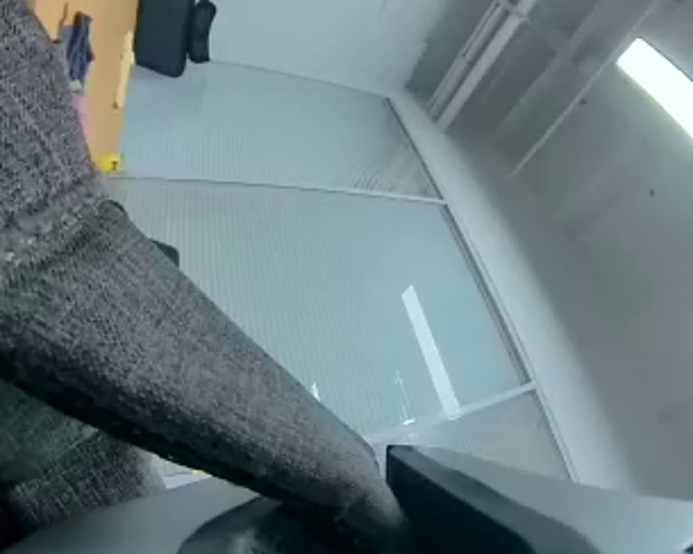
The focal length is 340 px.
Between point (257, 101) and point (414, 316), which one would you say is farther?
point (257, 101)

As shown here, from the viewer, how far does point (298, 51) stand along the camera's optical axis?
6.852ft

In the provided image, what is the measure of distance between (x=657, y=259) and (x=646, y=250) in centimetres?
9.8

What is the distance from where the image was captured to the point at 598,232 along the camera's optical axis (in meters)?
2.06

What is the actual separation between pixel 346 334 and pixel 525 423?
0.86 metres

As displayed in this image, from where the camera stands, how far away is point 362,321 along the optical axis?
1.29 m

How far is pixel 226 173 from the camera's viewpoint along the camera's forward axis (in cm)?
142.4

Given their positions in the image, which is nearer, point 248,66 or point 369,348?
point 369,348

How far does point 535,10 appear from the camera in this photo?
1.88 meters

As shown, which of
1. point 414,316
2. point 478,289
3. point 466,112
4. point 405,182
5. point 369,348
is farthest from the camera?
point 466,112

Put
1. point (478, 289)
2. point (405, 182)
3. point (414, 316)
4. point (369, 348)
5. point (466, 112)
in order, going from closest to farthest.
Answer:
point (369, 348) → point (414, 316) → point (478, 289) → point (405, 182) → point (466, 112)

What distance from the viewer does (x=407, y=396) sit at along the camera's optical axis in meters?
1.18

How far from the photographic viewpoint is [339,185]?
5.401 ft

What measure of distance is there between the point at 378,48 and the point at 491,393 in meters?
2.39

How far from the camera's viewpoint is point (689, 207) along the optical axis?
1501mm

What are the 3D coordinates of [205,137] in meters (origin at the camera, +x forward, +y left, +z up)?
(1.492, 0.663, 0.649)

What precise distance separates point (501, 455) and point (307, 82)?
2.36 metres

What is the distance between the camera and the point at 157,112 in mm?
1466

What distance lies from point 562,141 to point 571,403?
200.2 centimetres

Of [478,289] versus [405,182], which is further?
[405,182]

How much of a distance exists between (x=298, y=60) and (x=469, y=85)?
3.934 feet

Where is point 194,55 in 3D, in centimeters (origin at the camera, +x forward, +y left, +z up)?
(162.9, 85.3, 121.0)

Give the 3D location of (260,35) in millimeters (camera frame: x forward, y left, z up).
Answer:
(1922, 577, 1551)
